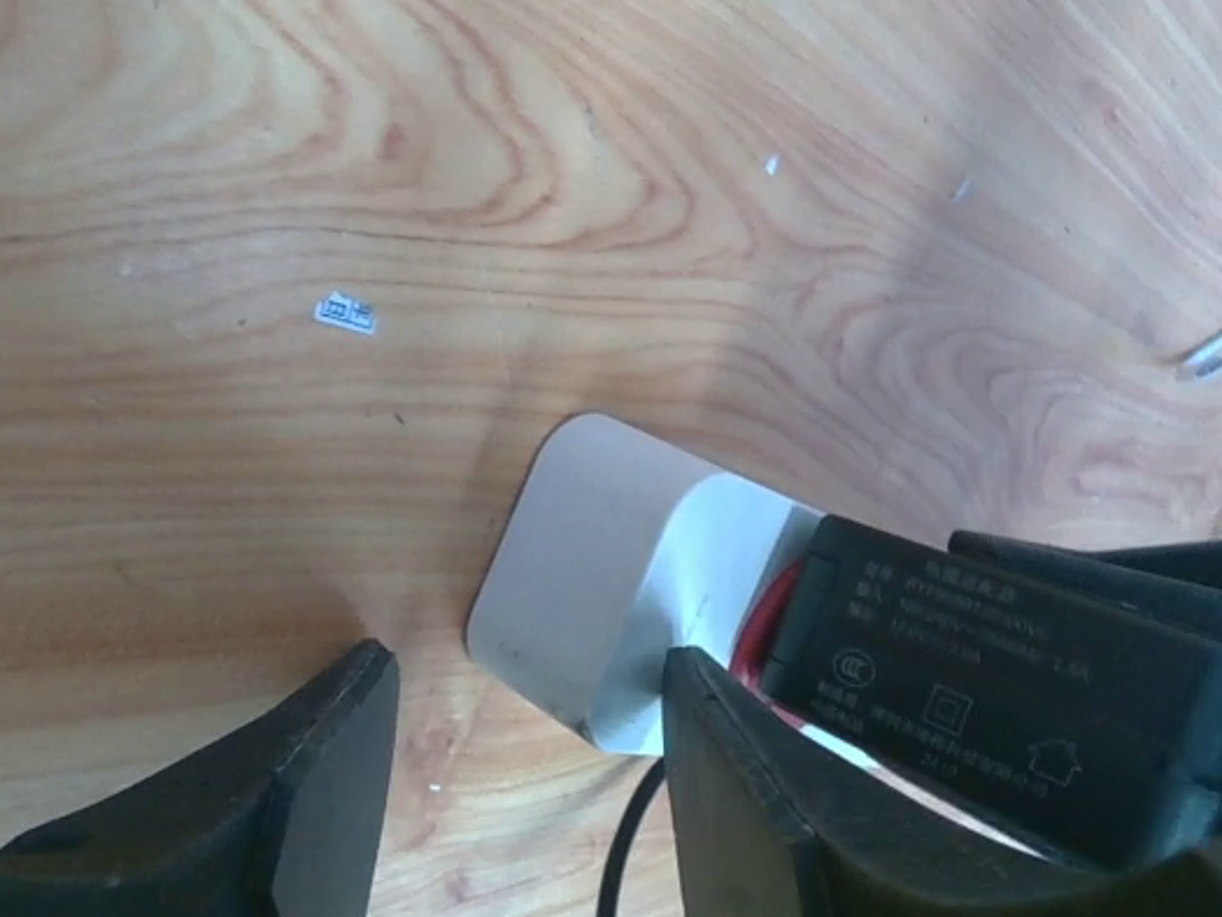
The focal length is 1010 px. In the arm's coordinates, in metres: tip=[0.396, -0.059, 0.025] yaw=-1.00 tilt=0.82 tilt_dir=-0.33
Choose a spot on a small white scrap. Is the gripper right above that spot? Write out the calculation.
Small white scrap: pixel (345, 310)
Going straight down, the gripper lands at: (527, 649)
Offset right in the picture ≈ -0.020 m
Offset up in the picture ≈ 0.051 m
Picture right, in the arm's axes = (cos(yaw), sin(yaw)) = (cos(-1.00), sin(-1.00)) = (0.540, -0.841)
Picture up, in the arm's axes = (-sin(yaw), cos(yaw)) = (0.841, 0.540)
Move = offset right × picture right + offset up × picture up = -0.020 × (0.540, -0.841) + 0.051 × (0.841, 0.540) = (0.032, 0.044) m
New position = tip + move = (0.396, -0.059) + (0.032, 0.044) = (0.428, -0.015) m
Length of the move = √(0.032² + 0.044²) = 0.054 m
Lined up (within 0.02 m)? 0.054 ≥ 0.02, so no
